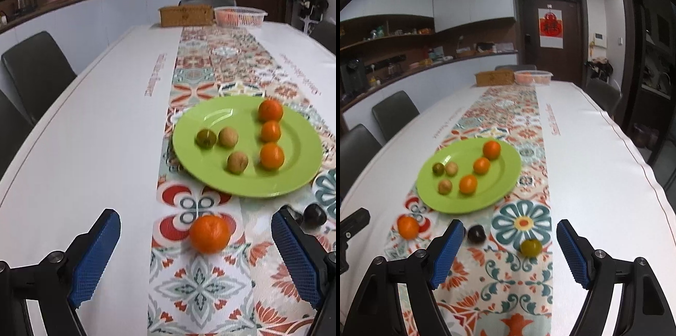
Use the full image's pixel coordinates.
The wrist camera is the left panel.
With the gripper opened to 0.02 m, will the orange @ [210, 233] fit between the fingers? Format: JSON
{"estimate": false}
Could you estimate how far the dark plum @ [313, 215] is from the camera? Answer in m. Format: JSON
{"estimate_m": 0.215}
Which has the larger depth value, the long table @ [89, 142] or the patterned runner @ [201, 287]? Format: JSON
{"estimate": "long table"}
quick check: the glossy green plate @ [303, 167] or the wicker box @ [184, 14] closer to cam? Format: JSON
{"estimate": "glossy green plate"}
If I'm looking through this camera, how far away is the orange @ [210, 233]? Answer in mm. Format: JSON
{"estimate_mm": 197}
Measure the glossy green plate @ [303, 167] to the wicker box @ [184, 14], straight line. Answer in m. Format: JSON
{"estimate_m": 0.962}
